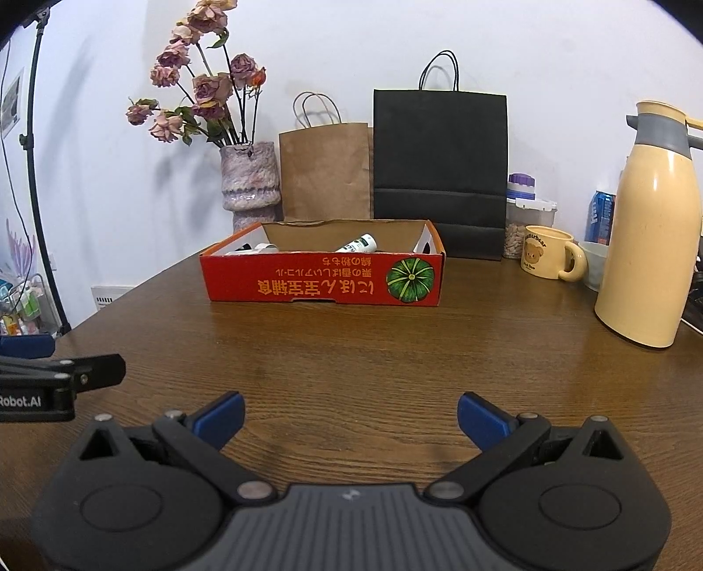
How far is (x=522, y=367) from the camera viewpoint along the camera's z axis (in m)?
0.29

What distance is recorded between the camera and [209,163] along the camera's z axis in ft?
2.43

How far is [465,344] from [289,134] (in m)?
0.59

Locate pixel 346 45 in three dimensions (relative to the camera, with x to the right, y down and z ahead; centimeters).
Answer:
(-1.5, -60.8, 54.4)

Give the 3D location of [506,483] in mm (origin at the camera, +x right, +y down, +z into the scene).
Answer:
(31, 33, 54)

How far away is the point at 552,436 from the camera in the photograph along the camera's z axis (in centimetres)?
7.7

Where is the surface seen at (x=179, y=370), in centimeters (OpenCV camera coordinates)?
(-17.8, 5.5, 30.0)

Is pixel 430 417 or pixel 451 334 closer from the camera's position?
pixel 430 417

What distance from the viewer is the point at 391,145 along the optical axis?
0.55 m

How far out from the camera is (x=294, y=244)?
2.070ft

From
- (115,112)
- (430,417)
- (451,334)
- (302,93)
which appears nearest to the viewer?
(430,417)

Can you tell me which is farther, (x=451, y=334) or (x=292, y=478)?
(x=451, y=334)

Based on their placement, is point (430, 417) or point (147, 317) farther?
point (147, 317)

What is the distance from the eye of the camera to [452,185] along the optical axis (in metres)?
0.55

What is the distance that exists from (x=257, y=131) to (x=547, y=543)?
2.788 ft

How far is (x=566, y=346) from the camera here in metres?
0.31

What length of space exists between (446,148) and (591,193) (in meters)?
0.39

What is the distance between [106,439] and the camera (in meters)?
0.07

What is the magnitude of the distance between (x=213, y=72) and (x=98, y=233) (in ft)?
2.45

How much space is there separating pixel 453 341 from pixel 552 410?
0.13m

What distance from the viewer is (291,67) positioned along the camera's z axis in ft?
1.93

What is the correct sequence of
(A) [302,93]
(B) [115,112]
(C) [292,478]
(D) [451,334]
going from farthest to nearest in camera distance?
1. (B) [115,112]
2. (A) [302,93]
3. (D) [451,334]
4. (C) [292,478]

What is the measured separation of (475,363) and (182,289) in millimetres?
469
